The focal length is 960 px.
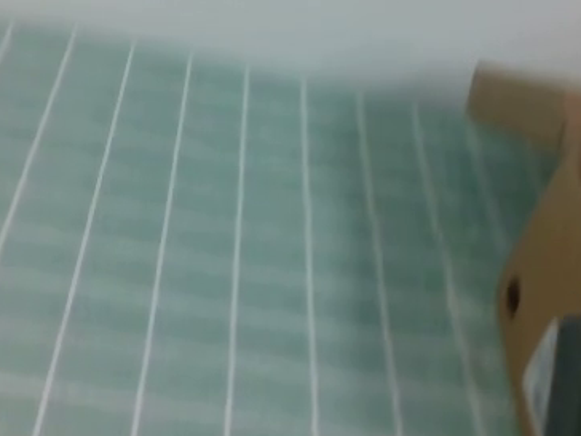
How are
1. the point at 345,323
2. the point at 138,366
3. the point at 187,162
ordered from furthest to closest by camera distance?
1. the point at 187,162
2. the point at 345,323
3. the point at 138,366

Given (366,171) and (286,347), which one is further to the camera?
(366,171)

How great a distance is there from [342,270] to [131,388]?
167 millimetres

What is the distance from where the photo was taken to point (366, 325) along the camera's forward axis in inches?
22.95

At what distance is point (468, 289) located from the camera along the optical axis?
2.060 ft

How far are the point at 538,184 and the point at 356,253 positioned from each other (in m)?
0.188

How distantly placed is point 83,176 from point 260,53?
0.212 m

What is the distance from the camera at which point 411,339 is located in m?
0.582

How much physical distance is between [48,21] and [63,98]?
10.1 cm

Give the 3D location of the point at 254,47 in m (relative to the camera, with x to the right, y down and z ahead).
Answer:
(-0.029, -0.138, 0.771)

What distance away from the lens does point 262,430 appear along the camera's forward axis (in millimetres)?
507

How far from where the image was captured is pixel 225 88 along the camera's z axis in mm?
747

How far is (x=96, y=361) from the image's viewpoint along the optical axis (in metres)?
0.516

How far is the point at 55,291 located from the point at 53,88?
0.205m

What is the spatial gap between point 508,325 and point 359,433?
126mm

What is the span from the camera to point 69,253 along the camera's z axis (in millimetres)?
572

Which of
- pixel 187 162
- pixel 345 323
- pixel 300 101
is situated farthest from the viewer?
pixel 300 101

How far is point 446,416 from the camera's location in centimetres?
54.3

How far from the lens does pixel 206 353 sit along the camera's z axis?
1.763 feet

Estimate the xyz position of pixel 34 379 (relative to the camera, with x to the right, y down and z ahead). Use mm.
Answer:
(-132, 83, 498)

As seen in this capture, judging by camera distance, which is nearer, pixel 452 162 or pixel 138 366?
pixel 138 366

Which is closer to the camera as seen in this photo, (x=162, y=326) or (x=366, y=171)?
(x=162, y=326)

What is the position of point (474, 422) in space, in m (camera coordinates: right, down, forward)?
(0.102, 0.113, 0.544)
